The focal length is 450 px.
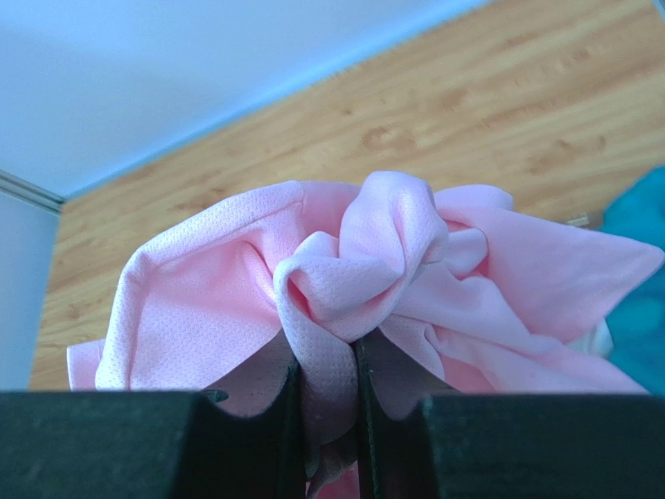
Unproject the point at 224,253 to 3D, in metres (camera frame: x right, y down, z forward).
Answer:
(-0.032, 0.001, 0.132)

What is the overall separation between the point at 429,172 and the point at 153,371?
0.49 m

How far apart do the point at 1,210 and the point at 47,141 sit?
0.655 ft

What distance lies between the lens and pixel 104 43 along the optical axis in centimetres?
65.0

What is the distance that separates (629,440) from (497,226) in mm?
159

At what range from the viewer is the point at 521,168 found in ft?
1.69

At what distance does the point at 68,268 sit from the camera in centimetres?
88.2

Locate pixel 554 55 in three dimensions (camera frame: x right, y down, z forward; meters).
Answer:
(0.272, -0.237, 0.539)

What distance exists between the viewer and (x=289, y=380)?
0.08m

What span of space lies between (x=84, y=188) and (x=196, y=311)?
962mm

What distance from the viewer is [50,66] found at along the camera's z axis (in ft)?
2.22

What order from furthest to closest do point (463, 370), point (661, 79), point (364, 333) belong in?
point (661, 79)
point (463, 370)
point (364, 333)

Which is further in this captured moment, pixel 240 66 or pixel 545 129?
pixel 240 66

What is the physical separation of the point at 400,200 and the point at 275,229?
36mm

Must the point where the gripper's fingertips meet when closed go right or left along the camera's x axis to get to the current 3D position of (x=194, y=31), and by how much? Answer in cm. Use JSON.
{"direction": "left", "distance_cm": 20.2}

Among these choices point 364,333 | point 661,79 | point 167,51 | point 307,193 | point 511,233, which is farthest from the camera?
point 167,51

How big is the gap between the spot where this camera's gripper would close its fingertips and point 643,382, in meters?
0.29

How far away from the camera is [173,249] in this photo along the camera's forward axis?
0.411ft

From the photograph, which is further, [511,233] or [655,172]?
[655,172]

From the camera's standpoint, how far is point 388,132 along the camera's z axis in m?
0.62

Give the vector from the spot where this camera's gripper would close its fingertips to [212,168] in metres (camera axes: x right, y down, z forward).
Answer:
(-0.208, -0.158, 0.624)

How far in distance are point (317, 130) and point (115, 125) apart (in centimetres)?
39.1

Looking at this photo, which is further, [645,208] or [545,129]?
[545,129]

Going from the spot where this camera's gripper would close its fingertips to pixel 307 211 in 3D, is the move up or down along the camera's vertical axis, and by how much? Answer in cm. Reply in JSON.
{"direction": "up", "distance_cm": 2.8}

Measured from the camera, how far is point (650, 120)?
46.4 cm

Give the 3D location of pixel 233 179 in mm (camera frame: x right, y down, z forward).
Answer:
(-164, -115, 739)

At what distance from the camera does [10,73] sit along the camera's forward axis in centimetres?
68.0
